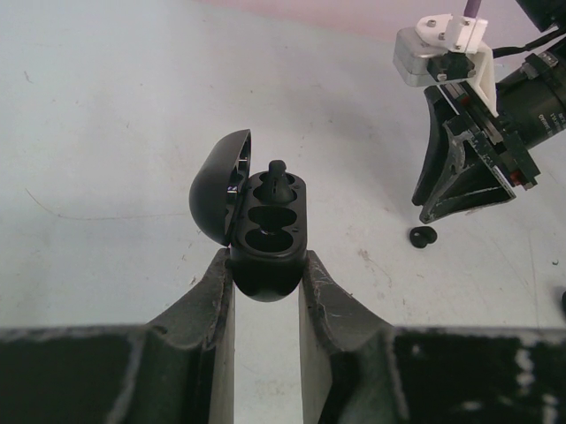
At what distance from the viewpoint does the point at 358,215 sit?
0.370 m

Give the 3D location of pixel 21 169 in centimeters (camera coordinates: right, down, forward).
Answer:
(-20.4, -3.4, 29.2)

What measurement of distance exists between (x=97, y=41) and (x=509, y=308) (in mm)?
511

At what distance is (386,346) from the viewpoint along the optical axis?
0.041m

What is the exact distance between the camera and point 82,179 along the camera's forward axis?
11.92 inches

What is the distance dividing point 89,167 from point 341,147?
0.846 ft

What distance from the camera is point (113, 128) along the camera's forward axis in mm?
348

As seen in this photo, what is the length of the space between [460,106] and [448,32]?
2.34 inches

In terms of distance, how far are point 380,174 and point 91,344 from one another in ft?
1.351

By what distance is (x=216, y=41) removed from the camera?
19.56 inches

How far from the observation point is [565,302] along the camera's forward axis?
0.369 metres

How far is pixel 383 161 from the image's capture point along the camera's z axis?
1.441ft

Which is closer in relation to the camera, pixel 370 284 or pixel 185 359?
pixel 185 359

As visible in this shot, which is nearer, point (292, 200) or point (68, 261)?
point (292, 200)

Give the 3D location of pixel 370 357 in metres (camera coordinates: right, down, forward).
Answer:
(0.010, 0.017, 0.043)

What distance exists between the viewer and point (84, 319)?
0.238 m

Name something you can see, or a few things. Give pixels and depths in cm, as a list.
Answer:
- open black charging case (266,225): 13.0 cm

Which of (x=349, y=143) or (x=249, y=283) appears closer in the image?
(x=249, y=283)
